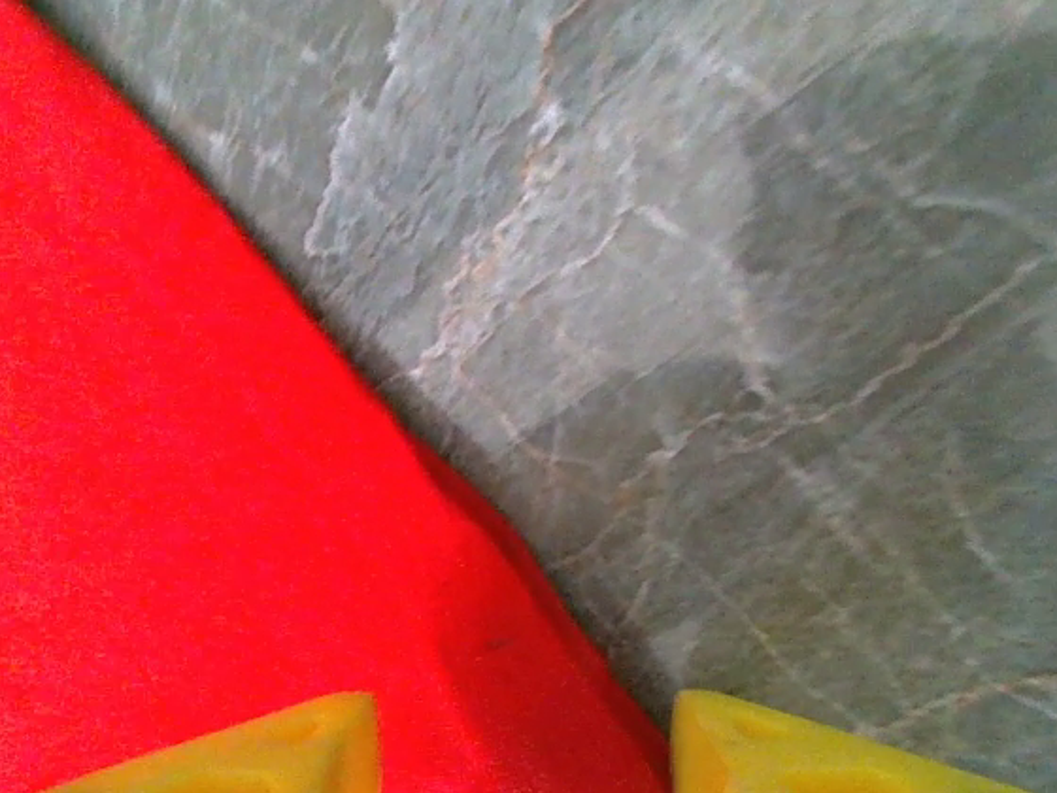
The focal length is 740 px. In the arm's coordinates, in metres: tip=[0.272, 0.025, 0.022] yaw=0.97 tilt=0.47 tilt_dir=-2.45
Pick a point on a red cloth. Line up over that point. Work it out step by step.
Red cloth: pixel (180, 533)
Spot straight below the gripper: (541, 700)
Gap right in the picture ≈ -0.065 m
Gap up in the picture ≈ 0.011 m
Picture right, in the arm's axes = (cos(yaw), sin(yaw)) = (cos(0.97), sin(0.97)) = (0.565, 0.825)
Picture up, in the arm's axes = (-sin(yaw), cos(yaw)) = (-0.825, 0.565)
Move = gap right × picture right + gap up × picture up = -0.065 × (0.565, 0.825) + 0.011 × (-0.825, 0.565) = (-0.046, -0.047) m
Target = tip + move = (0.272, 0.025) + (-0.046, -0.047) = (0.226, -0.022) m
Length of the move = √((-0.046)² + (-0.047)²) = 0.066 m
Lined up already (within 0.02 m)? 0.066 ≥ 0.02, so no
